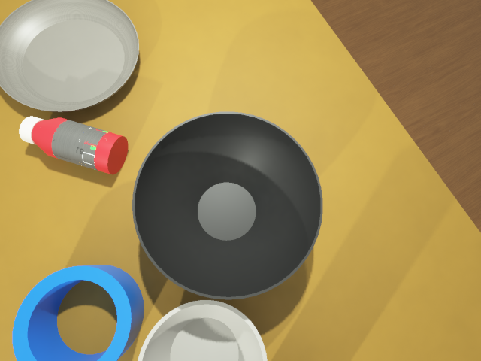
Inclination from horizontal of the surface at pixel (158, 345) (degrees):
64°
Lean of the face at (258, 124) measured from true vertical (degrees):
12°
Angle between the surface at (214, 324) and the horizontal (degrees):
1°
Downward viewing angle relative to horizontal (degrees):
74°
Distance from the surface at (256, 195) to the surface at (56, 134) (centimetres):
22.7 centimetres
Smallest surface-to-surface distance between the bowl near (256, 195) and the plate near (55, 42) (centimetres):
11.8 centimetres
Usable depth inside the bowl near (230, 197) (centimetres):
7.9 centimetres
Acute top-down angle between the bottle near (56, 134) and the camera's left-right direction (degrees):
16°
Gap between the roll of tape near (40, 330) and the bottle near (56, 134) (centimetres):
9.7 centimetres
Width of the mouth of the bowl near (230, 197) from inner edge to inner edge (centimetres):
17.1 centimetres
